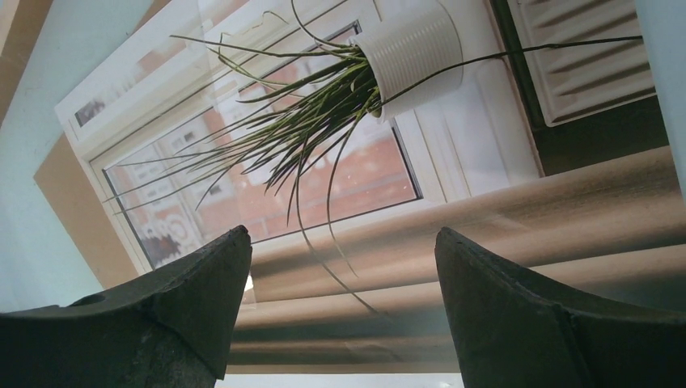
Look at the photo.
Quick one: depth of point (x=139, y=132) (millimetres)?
Roughly 272 millimetres.

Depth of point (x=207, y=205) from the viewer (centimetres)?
Roughly 26.4 centimetres.

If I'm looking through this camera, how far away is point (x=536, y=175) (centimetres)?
Roughly 16.4 centimetres.

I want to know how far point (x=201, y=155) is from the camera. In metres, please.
Roughly 0.251 metres.

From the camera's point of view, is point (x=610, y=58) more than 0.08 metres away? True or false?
True.

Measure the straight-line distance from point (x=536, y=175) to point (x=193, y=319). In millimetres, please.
Roughly 155 millimetres.

